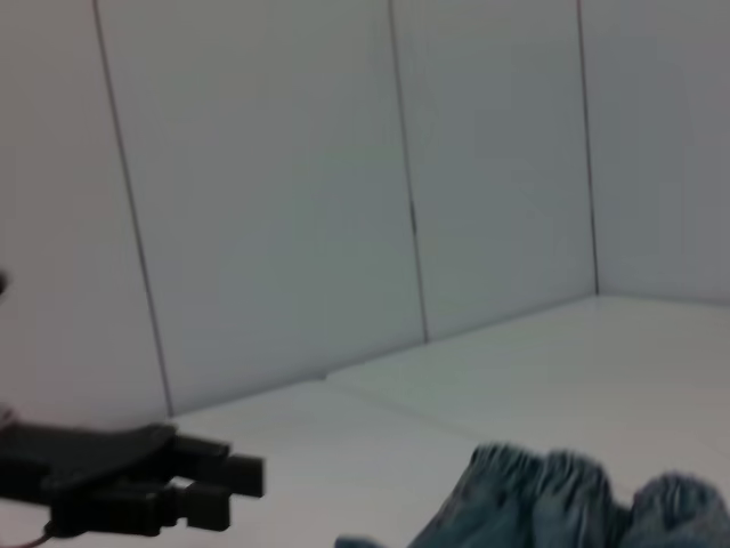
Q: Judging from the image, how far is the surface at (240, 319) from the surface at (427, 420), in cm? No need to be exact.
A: I get 29 centimeters.
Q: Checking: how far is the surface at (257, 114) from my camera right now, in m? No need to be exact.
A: Depth: 0.87 meters.
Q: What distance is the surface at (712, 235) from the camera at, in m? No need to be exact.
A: That's 1.02 meters.
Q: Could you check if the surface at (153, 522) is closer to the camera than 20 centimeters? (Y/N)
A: N
